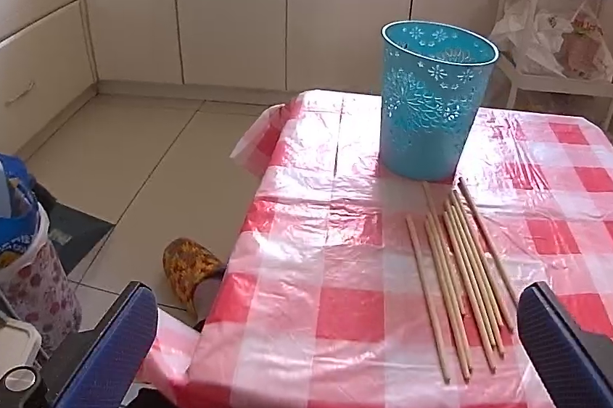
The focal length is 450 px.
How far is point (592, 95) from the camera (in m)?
1.066
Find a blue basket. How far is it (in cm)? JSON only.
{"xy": [436, 67], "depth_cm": 42.9}
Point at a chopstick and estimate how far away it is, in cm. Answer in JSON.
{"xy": [439, 346], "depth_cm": 32.8}
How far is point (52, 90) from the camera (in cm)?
124.1
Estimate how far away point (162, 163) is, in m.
1.218
